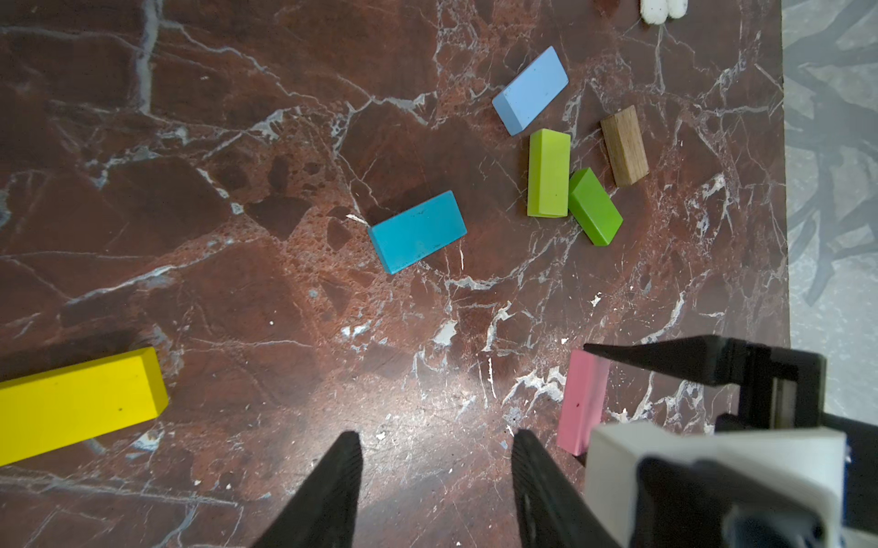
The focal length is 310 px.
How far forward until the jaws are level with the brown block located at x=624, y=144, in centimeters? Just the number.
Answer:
23.0
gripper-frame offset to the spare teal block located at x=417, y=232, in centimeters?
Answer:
left: 1.3, up: 2.1, forward: 12.4
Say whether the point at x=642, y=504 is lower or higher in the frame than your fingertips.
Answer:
Lower.
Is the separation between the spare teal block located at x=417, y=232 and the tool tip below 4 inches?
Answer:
Nope.
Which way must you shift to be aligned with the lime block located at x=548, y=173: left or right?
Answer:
right
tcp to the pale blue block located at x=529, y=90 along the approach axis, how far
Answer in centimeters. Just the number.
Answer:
19.7
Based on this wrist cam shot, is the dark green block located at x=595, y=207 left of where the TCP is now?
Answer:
Nope.
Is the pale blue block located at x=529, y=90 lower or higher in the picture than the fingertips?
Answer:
Higher.
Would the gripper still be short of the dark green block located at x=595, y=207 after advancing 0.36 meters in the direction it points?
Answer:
Nope.
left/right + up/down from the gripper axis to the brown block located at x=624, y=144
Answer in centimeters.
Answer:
right: 16.7, up: 6.0
